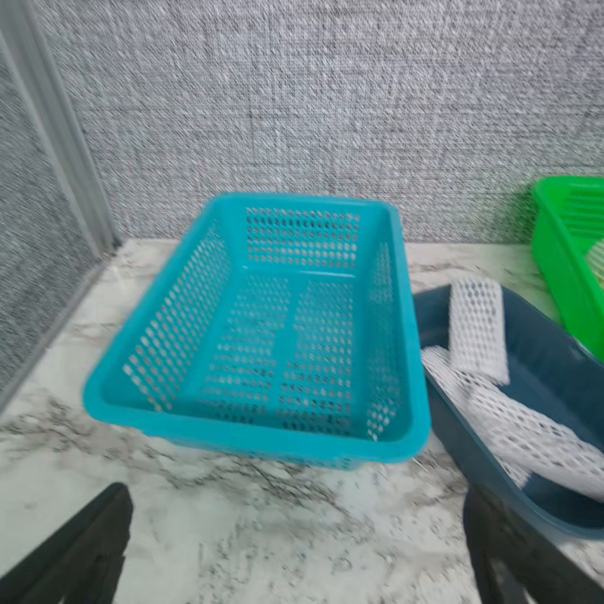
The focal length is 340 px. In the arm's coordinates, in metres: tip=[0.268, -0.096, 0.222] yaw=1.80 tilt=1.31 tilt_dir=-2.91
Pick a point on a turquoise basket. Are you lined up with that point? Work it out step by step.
Turquoise basket: at (239, 440)
Spot straight below the gripper: below the image
Gap right in the image ≈ -0.032 m
Gap up in the image ≈ 0.076 m
Image right, in the arm's axes = (cos(yaw), sin(yaw)) = (cos(1.80), sin(1.80)) = (-0.227, 0.974)
Image up, in the arm's axes = (-sin(yaw), cos(yaw)) = (-0.974, -0.227)
Move = gap right * image right + gap up * image up = -0.032 * (-0.227, 0.974) + 0.076 * (-0.974, -0.227) = (-0.067, -0.048) m
Goal = tip + move = (0.268, -0.096) + (-0.067, -0.048) = (0.201, -0.144) m
Distance to move = sqrt((-0.067)^2 + (-0.048)^2) = 0.082 m
Lined up (within 0.02 m)? 0.082 >= 0.02, so no
